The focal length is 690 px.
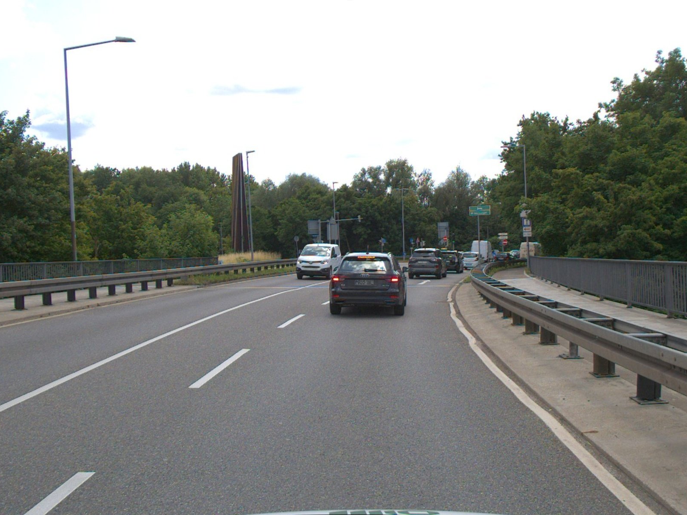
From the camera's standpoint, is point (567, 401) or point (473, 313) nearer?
point (567, 401)

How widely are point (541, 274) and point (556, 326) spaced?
919 inches

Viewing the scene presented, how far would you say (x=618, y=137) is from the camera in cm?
4384

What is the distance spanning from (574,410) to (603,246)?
31.4 meters

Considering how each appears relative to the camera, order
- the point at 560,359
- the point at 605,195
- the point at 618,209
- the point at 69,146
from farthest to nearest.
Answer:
the point at 605,195 → the point at 618,209 → the point at 69,146 → the point at 560,359

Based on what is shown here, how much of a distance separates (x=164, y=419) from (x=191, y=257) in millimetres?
32437

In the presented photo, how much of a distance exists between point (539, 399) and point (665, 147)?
40978 mm

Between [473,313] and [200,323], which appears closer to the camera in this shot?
[200,323]

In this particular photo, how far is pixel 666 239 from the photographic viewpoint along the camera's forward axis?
1639 inches

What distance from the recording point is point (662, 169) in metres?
39.2

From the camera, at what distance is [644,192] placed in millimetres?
35300

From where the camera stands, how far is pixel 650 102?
186 ft

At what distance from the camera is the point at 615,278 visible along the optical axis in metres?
16.1

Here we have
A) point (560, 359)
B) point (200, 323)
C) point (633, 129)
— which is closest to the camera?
point (560, 359)

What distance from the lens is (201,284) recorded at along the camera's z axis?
2802 centimetres

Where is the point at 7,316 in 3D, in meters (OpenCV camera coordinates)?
(-7.26, 1.22, 15.06)

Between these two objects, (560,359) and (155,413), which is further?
(560,359)

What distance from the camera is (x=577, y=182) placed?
4163cm

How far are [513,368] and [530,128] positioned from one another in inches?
1851

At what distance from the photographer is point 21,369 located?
8982 mm

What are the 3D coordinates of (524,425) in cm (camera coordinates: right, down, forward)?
(163, 144, 623)

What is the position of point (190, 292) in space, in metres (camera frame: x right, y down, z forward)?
(-5.61, 1.20, 25.47)

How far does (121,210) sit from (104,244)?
8.63 ft
